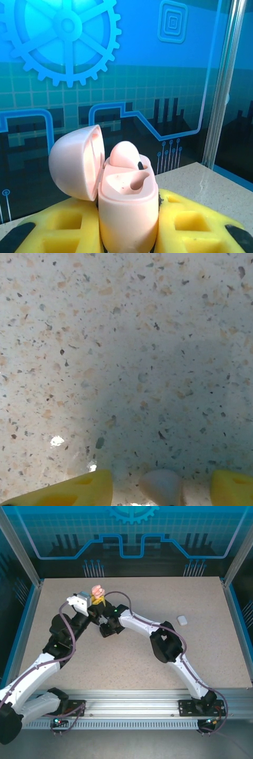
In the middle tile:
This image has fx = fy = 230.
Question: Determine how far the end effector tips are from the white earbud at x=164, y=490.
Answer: Looks like 0.008 m.

